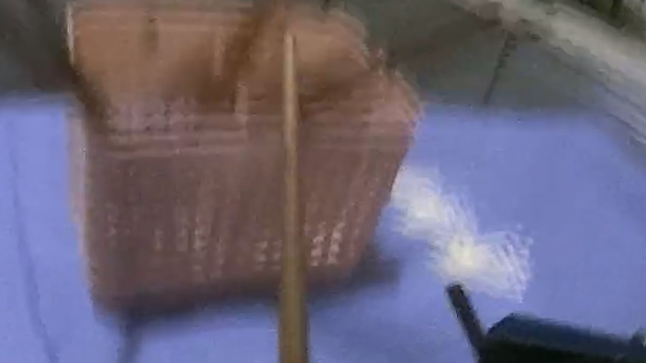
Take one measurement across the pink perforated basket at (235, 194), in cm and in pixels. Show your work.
Real span ~ 15.5 cm
Opposite edges: (237, 0), (253, 292)
Apparent span = sqrt((253 - 237)**2 + (292 - 0)**2) = 292 px
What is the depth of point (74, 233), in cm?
29.9
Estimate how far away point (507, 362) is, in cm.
14.9
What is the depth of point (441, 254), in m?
0.364
